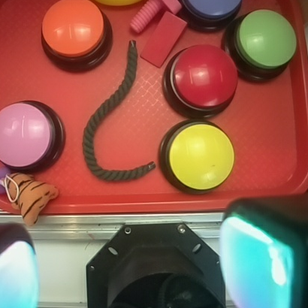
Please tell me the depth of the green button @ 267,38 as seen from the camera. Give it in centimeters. 27.6 cm
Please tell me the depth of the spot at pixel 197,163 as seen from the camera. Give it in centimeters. 26.4 cm
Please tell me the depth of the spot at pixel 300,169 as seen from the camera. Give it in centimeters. 31.0 cm
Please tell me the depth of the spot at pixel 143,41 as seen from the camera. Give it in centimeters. 30.0 cm
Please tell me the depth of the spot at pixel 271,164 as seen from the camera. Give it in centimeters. 31.0 cm
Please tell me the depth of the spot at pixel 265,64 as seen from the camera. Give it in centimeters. 27.9 cm
